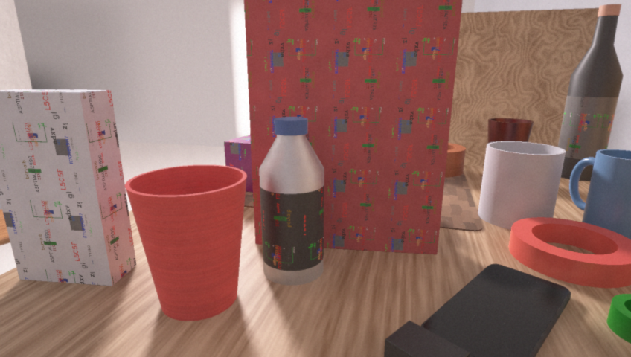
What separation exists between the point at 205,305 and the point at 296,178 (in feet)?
0.414

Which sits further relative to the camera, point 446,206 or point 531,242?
point 446,206

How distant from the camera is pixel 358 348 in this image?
26.9 cm

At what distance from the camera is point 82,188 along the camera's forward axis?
321 millimetres

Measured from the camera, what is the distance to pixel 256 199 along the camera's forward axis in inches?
16.31

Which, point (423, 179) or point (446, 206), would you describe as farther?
point (446, 206)

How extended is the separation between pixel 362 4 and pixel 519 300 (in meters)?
0.296

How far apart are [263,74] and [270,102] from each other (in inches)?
1.10

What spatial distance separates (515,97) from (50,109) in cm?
107.1

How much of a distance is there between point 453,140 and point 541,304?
2.795 ft

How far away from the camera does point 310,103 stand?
0.377 m

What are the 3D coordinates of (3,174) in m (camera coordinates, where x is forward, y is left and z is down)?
(0.326, 0.274, -0.004)

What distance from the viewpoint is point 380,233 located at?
1.335ft

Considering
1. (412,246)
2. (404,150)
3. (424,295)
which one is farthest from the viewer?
(412,246)

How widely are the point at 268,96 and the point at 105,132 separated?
15.4 centimetres

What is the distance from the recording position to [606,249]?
0.395 m

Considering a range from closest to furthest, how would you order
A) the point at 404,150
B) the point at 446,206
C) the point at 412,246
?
the point at 404,150
the point at 412,246
the point at 446,206

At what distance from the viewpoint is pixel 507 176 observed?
0.460 meters

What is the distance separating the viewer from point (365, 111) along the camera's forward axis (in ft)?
1.224

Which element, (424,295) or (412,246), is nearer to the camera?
(424,295)

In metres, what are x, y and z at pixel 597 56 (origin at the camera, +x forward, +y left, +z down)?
(0.639, -0.485, -0.210)

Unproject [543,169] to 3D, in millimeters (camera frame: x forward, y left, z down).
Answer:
(444, -272, -10)

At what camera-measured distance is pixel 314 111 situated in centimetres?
37.9
